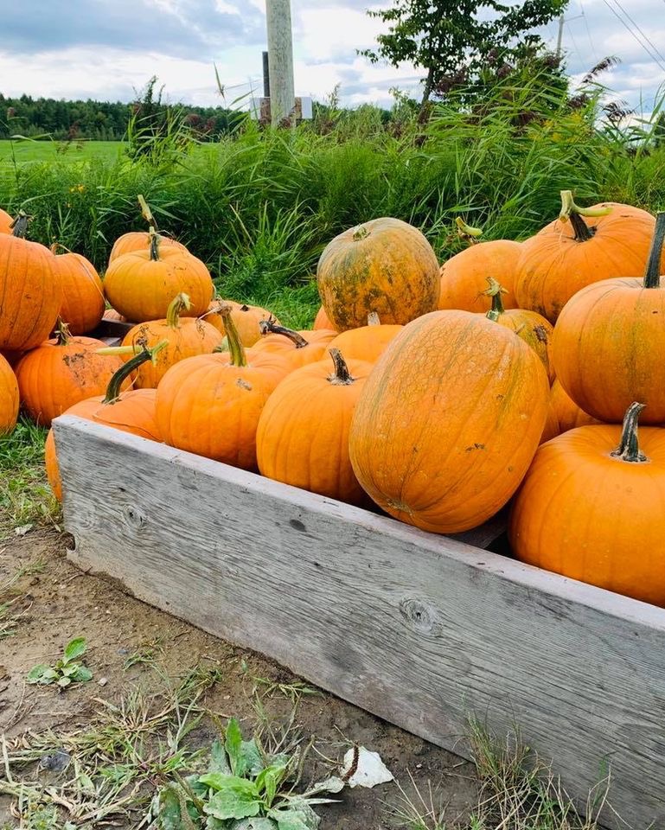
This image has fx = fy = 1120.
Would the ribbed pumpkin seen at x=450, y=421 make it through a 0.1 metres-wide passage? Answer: Nope
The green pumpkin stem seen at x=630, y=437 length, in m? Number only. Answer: 0.08
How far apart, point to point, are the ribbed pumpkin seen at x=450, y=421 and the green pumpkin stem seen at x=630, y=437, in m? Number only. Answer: 0.26
